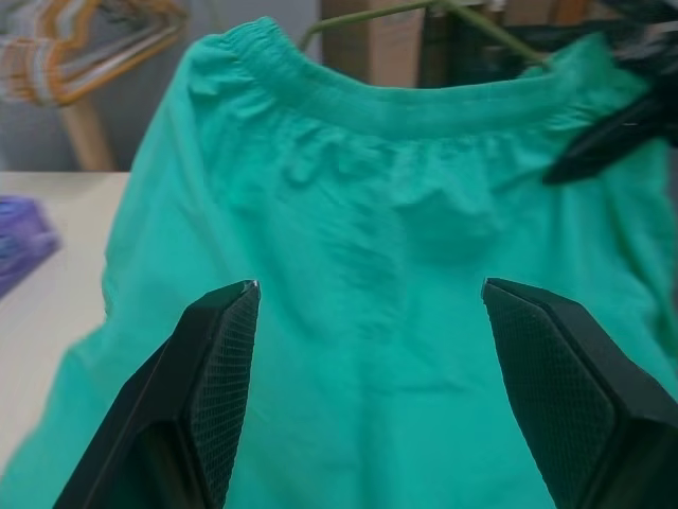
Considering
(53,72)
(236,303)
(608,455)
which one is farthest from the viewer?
(53,72)

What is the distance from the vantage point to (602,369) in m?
0.065

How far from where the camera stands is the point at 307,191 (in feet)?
0.714

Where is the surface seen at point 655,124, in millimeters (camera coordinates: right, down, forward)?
(167, -70, 216)

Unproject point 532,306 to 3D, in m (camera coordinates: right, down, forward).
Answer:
(0.039, 0.010, 0.083)

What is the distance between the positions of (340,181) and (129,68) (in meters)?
0.503

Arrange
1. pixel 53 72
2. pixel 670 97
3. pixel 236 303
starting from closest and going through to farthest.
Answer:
pixel 236 303, pixel 670 97, pixel 53 72

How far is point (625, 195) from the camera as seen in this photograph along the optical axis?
0.237 m

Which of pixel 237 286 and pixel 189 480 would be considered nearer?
pixel 189 480

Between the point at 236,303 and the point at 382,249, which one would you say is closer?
the point at 236,303

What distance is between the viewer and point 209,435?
0.226 feet

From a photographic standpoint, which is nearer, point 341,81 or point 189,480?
point 189,480

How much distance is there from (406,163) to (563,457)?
0.563 feet

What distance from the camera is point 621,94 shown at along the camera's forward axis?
0.734 feet

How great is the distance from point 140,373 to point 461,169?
196mm

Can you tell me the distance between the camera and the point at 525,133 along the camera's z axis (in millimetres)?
233

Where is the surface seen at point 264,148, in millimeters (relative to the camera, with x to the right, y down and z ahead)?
(-39, -57, 220)

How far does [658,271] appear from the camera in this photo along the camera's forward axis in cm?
23.7

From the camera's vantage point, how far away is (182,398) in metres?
0.063

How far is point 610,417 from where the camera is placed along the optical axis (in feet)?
0.199

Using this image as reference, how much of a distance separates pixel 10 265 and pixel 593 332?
0.503 metres

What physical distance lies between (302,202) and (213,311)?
14.0 cm

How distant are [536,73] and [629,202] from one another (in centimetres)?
9.2
